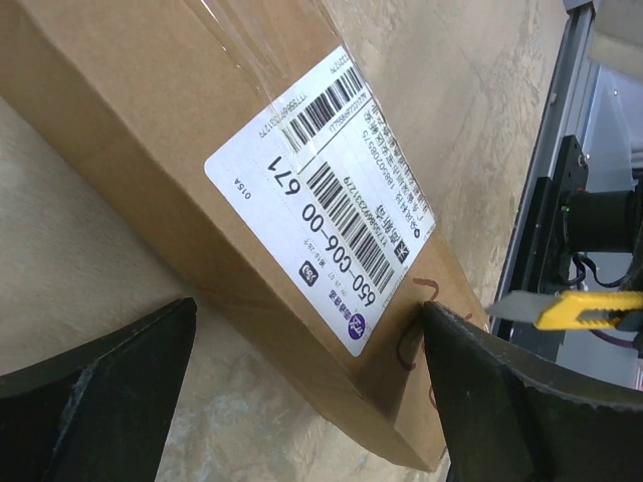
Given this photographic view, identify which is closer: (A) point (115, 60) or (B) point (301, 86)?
(A) point (115, 60)

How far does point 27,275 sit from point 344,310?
10.2 cm

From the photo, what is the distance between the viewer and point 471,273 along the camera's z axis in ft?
1.032

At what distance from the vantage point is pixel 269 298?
113mm

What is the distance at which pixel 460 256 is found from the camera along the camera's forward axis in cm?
30.3

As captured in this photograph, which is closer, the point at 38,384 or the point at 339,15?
the point at 38,384

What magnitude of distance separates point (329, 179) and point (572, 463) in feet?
0.289

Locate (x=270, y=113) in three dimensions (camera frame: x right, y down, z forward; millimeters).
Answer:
(-15, -35, 105)

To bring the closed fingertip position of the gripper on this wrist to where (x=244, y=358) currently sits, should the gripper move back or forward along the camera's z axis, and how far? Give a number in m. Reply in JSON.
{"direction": "forward", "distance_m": 0.030}

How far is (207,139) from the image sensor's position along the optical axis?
3.70 inches

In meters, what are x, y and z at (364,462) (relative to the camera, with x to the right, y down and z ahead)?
(0.022, 0.131, 0.233)

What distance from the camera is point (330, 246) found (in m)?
0.119

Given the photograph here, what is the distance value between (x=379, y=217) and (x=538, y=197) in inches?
13.50

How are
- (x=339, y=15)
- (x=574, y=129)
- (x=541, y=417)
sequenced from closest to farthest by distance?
(x=541, y=417) < (x=339, y=15) < (x=574, y=129)

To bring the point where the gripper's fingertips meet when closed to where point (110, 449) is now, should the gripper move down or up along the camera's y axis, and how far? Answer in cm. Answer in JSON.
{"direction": "down", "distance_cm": 2.3}

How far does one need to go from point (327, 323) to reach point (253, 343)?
0.064 m

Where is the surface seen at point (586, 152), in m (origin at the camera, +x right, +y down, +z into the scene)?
(0.324, -0.116, 0.486)

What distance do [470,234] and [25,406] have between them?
0.300m

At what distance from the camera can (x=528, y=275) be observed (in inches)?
15.01

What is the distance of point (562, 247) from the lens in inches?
16.04

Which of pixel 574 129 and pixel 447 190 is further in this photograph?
pixel 574 129

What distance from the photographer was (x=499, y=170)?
1.132ft

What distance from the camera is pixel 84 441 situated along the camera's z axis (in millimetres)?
80

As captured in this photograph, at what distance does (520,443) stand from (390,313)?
6.7 cm

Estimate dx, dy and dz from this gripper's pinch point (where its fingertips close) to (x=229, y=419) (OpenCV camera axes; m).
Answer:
(-0.036, 0.054, 0.025)

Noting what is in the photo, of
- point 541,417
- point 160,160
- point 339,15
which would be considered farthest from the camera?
point 339,15

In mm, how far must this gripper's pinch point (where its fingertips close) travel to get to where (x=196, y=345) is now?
52
